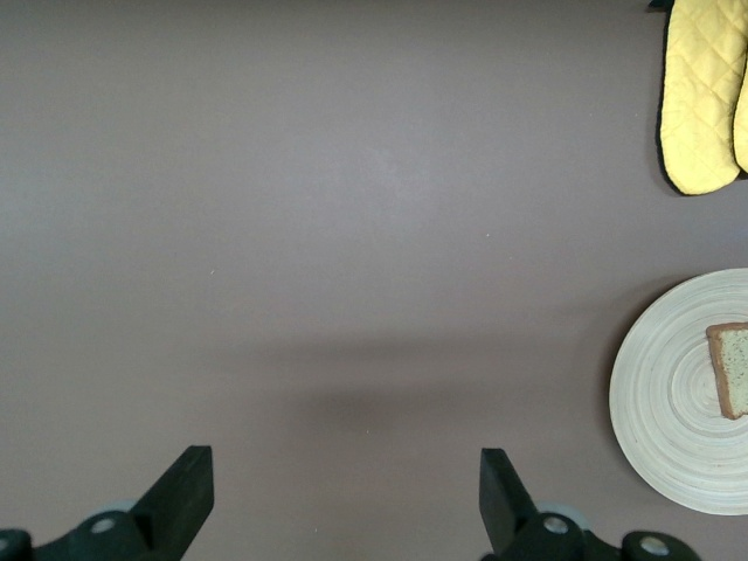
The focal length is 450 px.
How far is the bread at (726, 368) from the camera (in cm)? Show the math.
Real size ≈ 11.8 cm
Opposite edges: (726, 323), (726, 417)
Size in the image = 417 - 323 = 94 px
Distance = focal length · real size / size in the image = 450 · 11.8 / 94 = 56.5 cm
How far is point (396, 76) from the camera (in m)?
0.536
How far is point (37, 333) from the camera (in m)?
0.573
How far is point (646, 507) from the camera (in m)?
0.577
